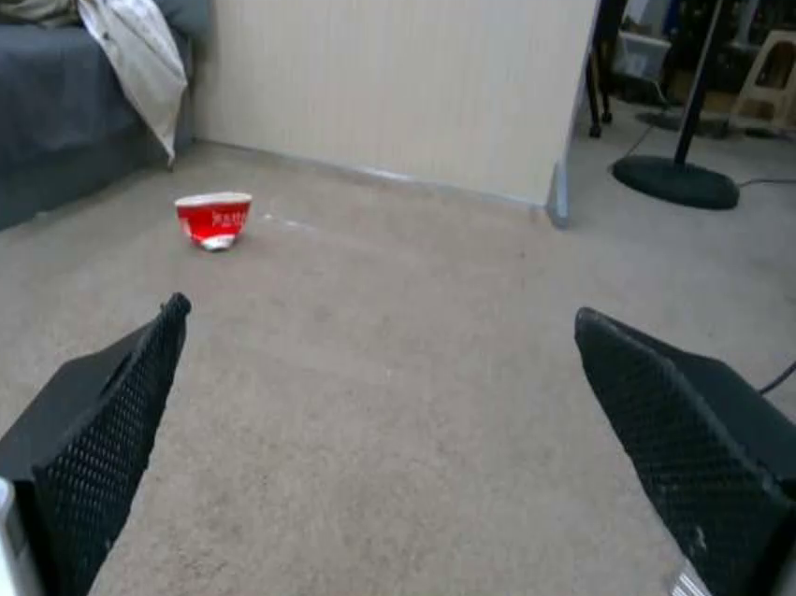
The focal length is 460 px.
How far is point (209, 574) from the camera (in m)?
0.431
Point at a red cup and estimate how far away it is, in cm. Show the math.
Position in the image: (211, 219)
Edge pixels: (181, 225), (247, 218)
Size in pixels = √((247 - 181)² + (225 - 218)²) = 66 px
Actual size ≈ 13.6 cm
Depth = focal length · actual size / size in pixels = 460 · 13.6 / 66 = 94.8 cm
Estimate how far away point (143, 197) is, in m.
1.164
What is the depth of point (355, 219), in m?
1.139
